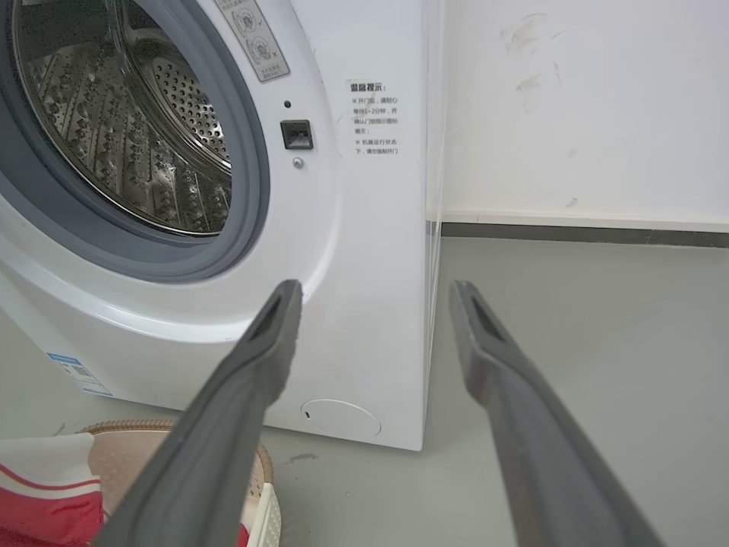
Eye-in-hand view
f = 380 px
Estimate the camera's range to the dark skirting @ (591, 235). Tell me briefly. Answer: It's 0.911 metres away.
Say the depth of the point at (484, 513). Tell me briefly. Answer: 0.499 metres or so.
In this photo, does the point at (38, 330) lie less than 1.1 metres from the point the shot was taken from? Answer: Yes
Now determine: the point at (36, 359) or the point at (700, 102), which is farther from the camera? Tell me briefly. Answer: The farther one is the point at (36, 359).
